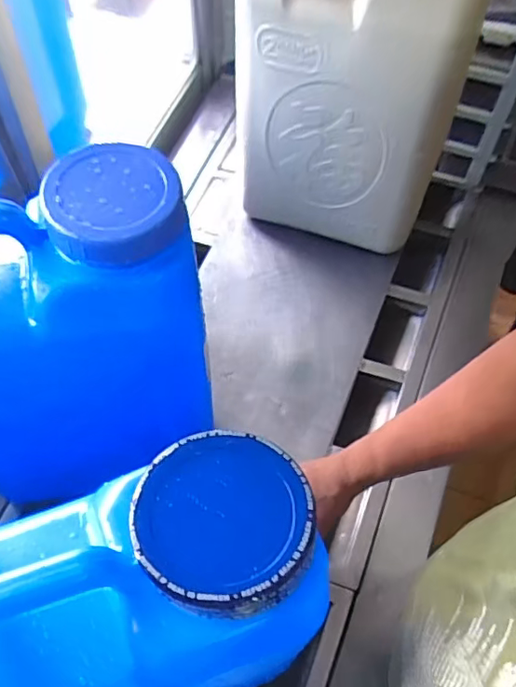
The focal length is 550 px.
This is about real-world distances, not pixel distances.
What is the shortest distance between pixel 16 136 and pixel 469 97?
0.716 meters

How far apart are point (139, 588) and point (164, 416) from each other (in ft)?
1.081

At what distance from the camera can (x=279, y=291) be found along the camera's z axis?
1.032 meters

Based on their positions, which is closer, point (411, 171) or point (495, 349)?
point (495, 349)

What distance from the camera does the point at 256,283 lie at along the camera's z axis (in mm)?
1038

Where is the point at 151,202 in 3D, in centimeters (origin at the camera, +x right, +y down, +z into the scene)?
(-8.9, -10.3, 50.2)

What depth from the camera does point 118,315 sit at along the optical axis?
0.538 meters

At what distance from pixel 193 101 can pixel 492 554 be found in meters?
1.220

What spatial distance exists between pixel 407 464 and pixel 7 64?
0.684 metres

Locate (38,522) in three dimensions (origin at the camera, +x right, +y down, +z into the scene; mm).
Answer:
(-171, 141, 400)

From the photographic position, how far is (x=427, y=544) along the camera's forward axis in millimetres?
762

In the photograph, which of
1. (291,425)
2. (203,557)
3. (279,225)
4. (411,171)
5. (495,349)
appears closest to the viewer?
(203,557)

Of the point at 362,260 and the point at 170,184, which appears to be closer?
the point at 170,184

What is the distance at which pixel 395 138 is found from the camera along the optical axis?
3.021 ft

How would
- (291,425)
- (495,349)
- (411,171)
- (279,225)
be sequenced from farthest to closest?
(279,225), (411,171), (291,425), (495,349)

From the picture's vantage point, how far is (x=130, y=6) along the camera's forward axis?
1.859 meters

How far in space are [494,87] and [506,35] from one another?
0.069 metres

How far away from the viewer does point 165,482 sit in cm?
34.2

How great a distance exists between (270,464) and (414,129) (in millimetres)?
715

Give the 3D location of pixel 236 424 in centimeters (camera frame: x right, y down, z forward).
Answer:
(-3.4, 13.6, 84.4)

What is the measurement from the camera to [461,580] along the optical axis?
37.5 cm

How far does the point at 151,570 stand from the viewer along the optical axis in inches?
12.11

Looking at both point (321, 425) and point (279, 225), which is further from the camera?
point (279, 225)
